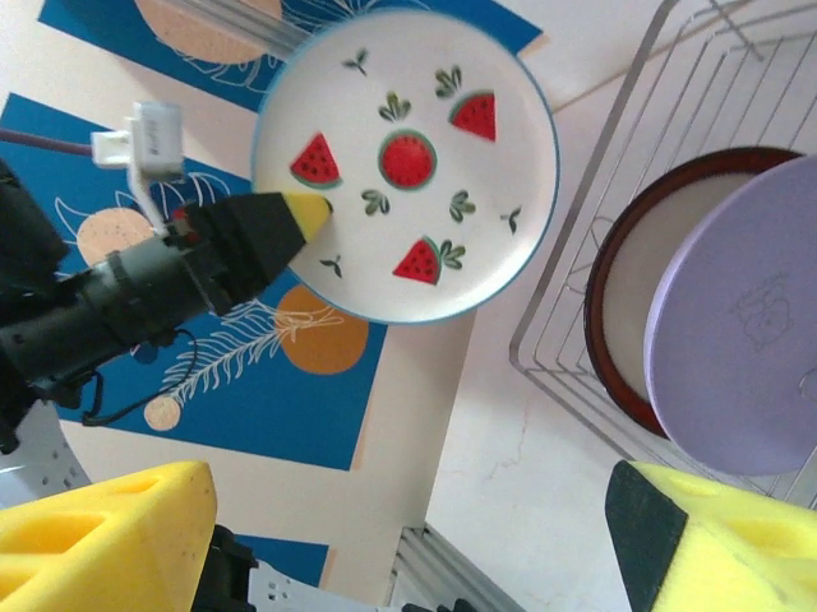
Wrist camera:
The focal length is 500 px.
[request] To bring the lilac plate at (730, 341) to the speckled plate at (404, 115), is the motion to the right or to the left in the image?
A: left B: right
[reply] A
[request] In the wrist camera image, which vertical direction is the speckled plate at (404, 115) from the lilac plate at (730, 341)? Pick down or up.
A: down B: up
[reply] B
